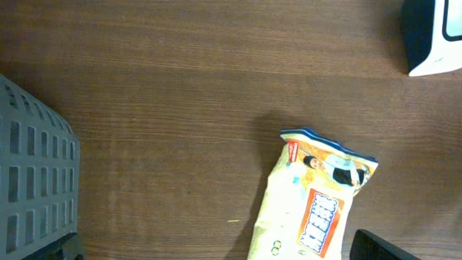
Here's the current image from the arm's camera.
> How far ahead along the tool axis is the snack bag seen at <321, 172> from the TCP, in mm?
The snack bag seen at <321, 172> is 222 mm ahead.
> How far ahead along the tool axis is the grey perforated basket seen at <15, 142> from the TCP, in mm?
The grey perforated basket seen at <15, 142> is 114 mm ahead.
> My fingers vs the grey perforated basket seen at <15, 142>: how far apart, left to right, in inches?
It's 6.1 in to the left.
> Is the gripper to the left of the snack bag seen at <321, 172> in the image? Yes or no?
Yes
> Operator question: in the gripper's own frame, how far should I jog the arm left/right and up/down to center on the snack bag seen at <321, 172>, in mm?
To center the snack bag seen at <321, 172> on the tool axis, the gripper moves 127 mm to the right and 101 mm down.
